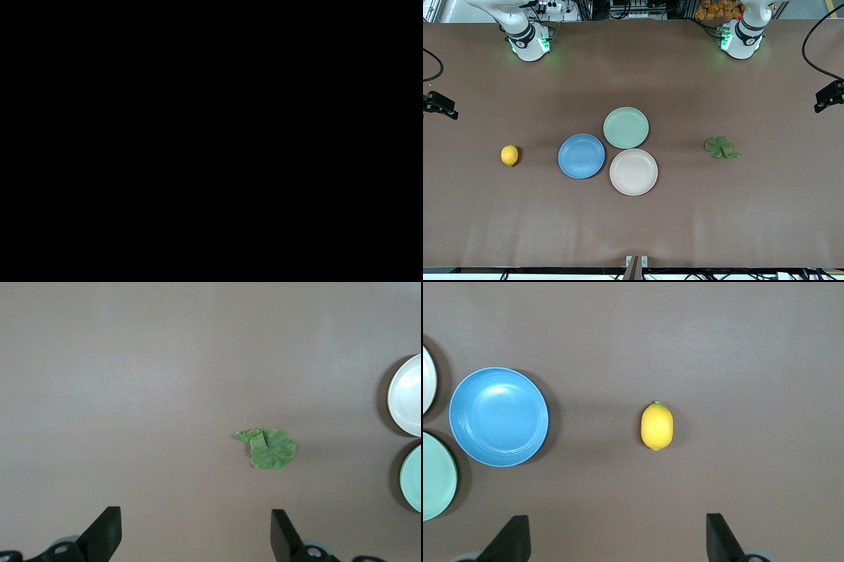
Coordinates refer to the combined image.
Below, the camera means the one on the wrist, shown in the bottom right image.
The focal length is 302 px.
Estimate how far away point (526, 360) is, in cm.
59.2
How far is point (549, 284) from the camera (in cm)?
57.3
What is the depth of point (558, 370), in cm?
59.2
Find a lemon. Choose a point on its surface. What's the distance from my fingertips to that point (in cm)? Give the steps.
Where the fingertips would meet: at (618, 518), depth ≈ 16.4 cm
Lemon: at (657, 426), depth ≈ 53.7 cm
Forward = object depth - fingertip depth = 53.7 - 16.4 = 37.3 cm
Right of the fingertips ≈ 4.5 cm
Down from the fingertips ≈ -2.8 cm
Total distance = √(forward² + right² + down²) = √(37.3² + 4.5² + (-2.8)²) = 37.7 cm
